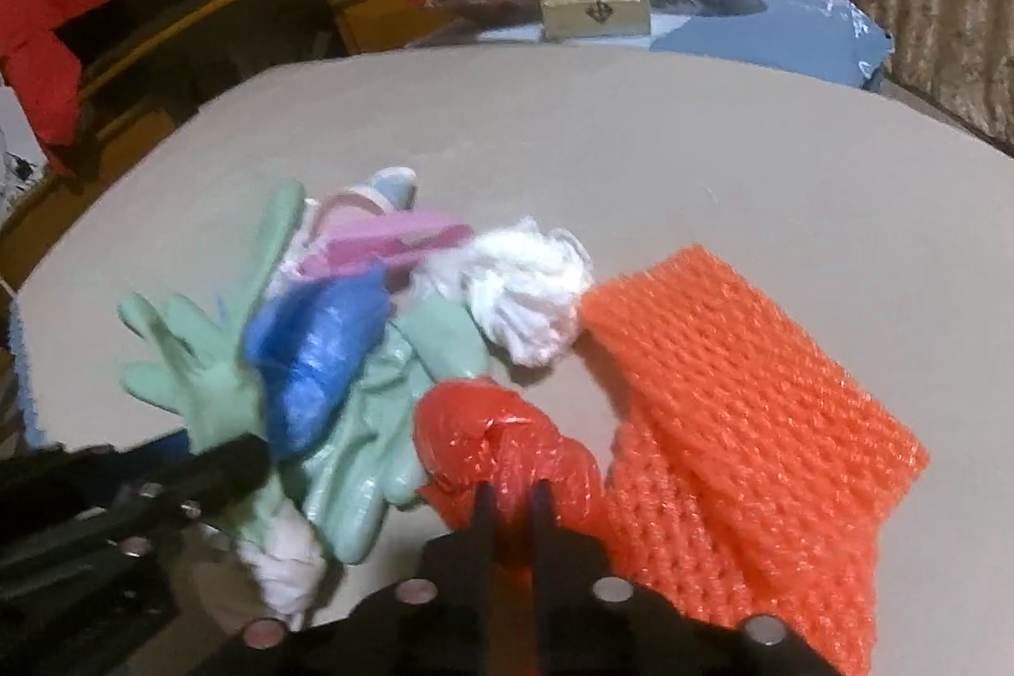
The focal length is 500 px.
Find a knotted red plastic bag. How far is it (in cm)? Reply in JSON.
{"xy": [502, 437], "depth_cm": 14.1}
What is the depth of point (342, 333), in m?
0.193
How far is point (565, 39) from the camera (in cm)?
46.4
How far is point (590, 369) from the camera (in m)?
0.203
